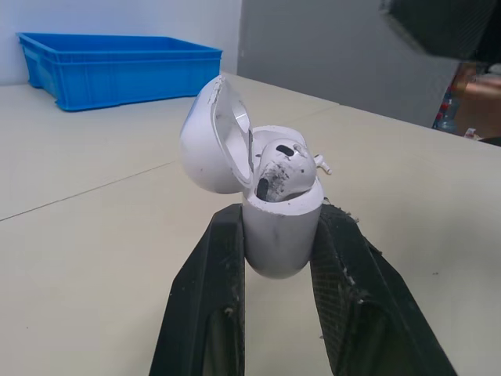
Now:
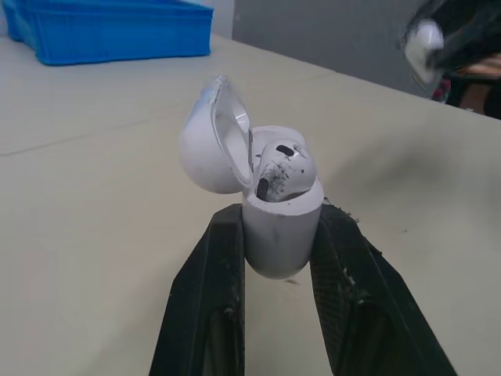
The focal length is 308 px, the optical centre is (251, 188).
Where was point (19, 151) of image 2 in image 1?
[44, 201]
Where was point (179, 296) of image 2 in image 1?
on the gripper
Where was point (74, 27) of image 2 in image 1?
[92, 75]
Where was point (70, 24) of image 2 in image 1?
[88, 73]
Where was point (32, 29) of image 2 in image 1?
[54, 79]
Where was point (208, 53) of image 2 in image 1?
hidden
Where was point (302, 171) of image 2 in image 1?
moved
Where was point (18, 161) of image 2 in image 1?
[44, 212]
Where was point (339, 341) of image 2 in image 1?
on the gripper
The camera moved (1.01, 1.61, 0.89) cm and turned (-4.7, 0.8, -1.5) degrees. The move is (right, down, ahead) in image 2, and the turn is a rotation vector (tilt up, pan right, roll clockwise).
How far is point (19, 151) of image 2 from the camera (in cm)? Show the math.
In image 1: (44, 201)
Lens distortion: too large to triangulate
Depth ≈ 25.1 cm
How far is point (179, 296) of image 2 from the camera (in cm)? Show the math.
In image 1: it moves with the camera, so can't triangulate
Depth ≈ 6.2 cm
